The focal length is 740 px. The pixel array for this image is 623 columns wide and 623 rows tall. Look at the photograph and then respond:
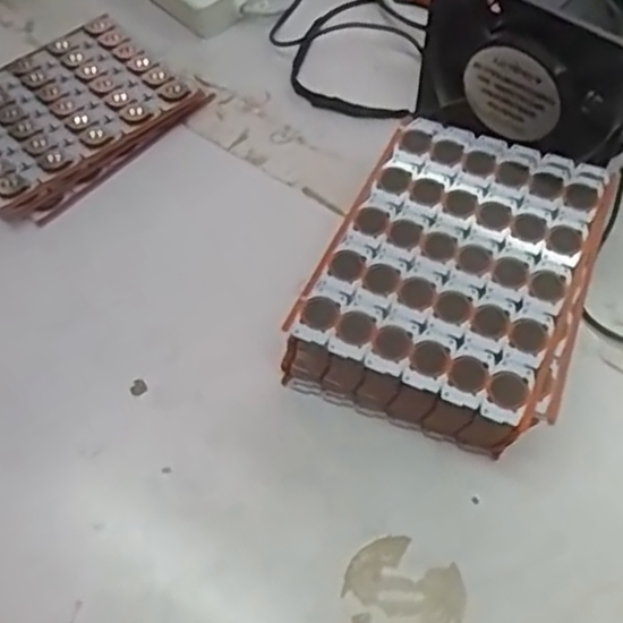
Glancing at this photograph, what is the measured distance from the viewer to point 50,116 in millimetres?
467

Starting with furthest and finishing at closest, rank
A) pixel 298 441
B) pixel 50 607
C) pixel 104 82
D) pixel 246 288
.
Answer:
1. pixel 104 82
2. pixel 246 288
3. pixel 298 441
4. pixel 50 607

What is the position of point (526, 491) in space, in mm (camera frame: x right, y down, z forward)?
(105, 88, 364)

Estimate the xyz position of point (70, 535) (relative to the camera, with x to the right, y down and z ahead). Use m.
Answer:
(-0.114, 0.106, 0.351)

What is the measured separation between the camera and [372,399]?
370mm

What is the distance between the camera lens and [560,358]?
0.34m

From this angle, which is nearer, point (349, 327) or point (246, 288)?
point (349, 327)

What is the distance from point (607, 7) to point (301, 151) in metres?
0.20

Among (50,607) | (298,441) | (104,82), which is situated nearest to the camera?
(50,607)

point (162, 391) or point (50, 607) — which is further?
point (162, 391)

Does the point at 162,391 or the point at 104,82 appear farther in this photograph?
the point at 104,82

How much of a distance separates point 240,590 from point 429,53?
12.55 inches

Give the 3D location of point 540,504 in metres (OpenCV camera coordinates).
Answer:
(0.112, 0.094, 0.361)

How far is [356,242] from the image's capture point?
368 mm

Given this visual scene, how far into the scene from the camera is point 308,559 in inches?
13.59

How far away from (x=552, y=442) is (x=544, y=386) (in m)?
0.06

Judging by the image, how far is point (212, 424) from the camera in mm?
381

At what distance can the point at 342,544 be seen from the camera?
0.35m

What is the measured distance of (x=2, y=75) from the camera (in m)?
0.48

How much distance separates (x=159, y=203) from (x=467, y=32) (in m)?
0.21

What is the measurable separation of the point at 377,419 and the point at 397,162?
5.36 inches

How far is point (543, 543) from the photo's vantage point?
0.35 meters

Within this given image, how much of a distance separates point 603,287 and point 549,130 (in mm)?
94
